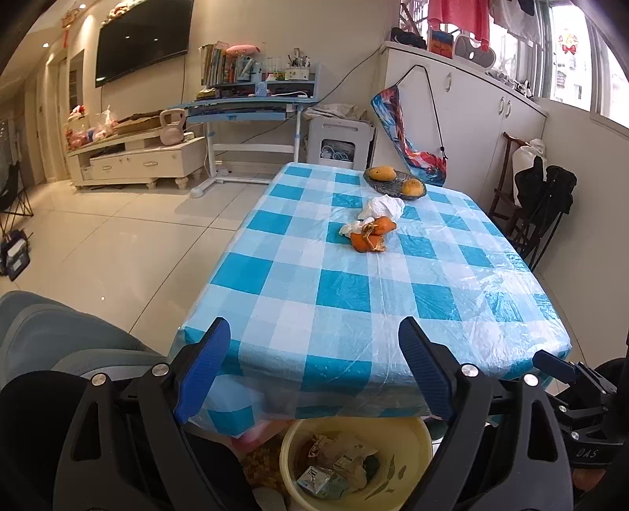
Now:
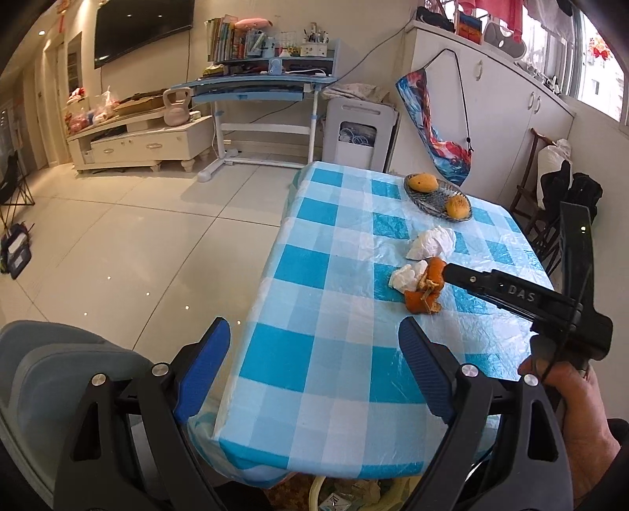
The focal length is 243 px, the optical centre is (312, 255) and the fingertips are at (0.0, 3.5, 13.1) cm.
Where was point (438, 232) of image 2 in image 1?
[385, 198]
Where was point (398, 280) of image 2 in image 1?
[345, 228]
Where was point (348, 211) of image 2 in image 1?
[312, 192]
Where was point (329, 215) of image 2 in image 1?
[296, 194]
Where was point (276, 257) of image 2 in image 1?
[250, 217]
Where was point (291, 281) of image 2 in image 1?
[259, 230]
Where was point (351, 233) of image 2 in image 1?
[312, 204]
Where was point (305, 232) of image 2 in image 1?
[275, 203]
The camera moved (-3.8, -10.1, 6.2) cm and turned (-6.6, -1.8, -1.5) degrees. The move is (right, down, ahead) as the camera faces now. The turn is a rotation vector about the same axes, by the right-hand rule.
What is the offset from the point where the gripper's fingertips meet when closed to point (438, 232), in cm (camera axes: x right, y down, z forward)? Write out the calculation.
Match in image 1: (385, 198)
Lens distortion: large, but it has little effect on this depth
With the camera's turn undone = (385, 198) rotated by (6.6, 1.8, 1.5) degrees = (398, 169)
Parallax in y = 169 − 232 = -63 px
Pixels from centre = 169 − 255 = -86 px
Depth = (focal length × move down − pixels from centre × move ahead) / parallax = (243 × (-10.1) − (-86) × 6.2) / (-63) = (-2454.3 − (-533.2)) / (-63) = -1921.1 / (-63) = 30.5 cm
Right of the camera ≈ 17.5 cm
Down from the camera ≈ -3.3 cm
Offset = (right, down, depth) − fingertips = (17.5, -3.3, 30.5) − (0.0, 3.5, 13.1) = (17.5, -6.8, 17.4) cm
Between the fingers? no
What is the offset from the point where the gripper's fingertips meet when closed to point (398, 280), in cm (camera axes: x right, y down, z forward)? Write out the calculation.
Match in image 1: (345, 228)
Lens distortion: small
With the camera's turn undone = (345, 228) rotated by (6.6, 1.8, 1.5) degrees = (355, 200)
Parallax in y = 200 − 280 = -80 px
Pixels from centre = 200 − 255 = -55 px
Depth = (focal length × move down − pixels from centre × move ahead) / parallax = (243 × (-10.1) − (-55) × 6.2) / (-80) = (-2454.3 − (-341)) / (-80) = -2113.3 / (-80) = 26.4 cm
Right of the camera ≈ 9.8 cm
Down from the camera ≈ 2.9 cm
Offset = (right, down, depth) − fingertips = (9.8, 2.9, 26.4) − (0.0, 3.5, 13.1) = (9.8, -0.6, 13.3) cm
Between the fingers? no
